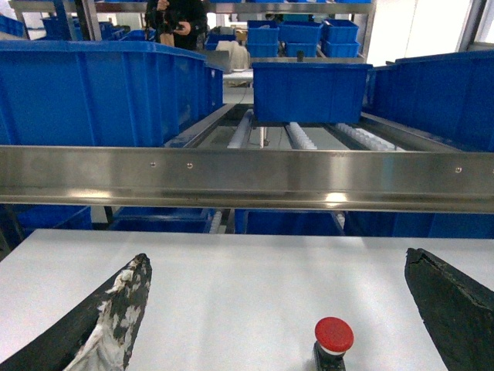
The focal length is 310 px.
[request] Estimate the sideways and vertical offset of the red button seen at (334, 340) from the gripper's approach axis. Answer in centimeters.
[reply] 7.1 centimeters right, 20.8 centimeters down
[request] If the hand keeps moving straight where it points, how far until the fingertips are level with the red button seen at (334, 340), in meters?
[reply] 0.110 meters
